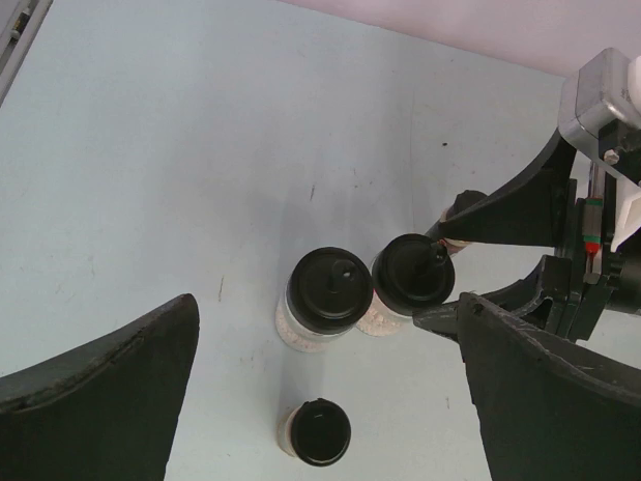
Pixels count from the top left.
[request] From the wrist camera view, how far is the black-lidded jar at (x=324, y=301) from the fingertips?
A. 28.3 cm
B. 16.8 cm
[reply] B.
